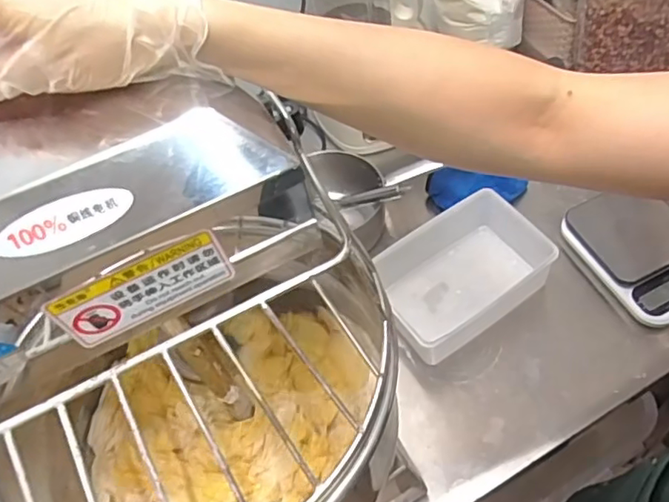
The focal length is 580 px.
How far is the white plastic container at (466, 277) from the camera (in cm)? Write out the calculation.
Edge pixels: (402, 338), (547, 236)
Physical span ≈ 23.5 cm
Apparent span = √((547 - 402)² + (338 - 236)²) = 177 px
Depth = focal length × physical span / apparent span = 580 × 23.5 / 177 = 77.0 cm
